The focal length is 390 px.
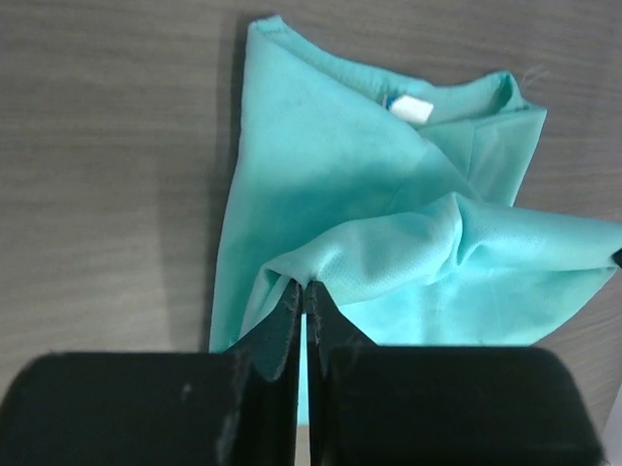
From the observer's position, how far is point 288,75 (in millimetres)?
187

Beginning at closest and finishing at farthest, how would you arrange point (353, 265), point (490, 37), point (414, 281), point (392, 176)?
point (353, 265)
point (414, 281)
point (392, 176)
point (490, 37)

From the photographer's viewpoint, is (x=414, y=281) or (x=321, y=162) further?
(x=321, y=162)

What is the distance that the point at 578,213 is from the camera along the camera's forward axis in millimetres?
371

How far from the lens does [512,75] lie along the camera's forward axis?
276 mm

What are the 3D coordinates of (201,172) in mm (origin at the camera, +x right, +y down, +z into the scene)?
(-54, -30, 197)

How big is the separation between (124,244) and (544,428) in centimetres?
19.4

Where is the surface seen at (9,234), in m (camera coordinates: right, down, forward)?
(-0.129, 0.000, 0.167)

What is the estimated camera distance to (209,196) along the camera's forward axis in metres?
0.20

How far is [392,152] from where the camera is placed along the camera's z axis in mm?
217

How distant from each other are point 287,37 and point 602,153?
0.33 metres

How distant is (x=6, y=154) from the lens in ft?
0.52

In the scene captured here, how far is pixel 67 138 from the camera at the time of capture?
0.548 ft

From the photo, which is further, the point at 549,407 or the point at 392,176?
the point at 392,176

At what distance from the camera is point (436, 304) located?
23.2 cm

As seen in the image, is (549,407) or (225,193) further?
(225,193)

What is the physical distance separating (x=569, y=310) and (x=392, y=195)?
0.399 feet

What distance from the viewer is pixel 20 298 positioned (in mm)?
176

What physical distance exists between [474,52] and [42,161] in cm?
25.3

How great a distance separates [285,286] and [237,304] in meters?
0.08

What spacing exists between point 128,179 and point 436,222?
0.471 feet

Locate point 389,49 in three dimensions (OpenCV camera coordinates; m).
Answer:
(0.045, -0.105, 0.225)

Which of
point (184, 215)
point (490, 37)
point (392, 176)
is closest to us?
point (184, 215)
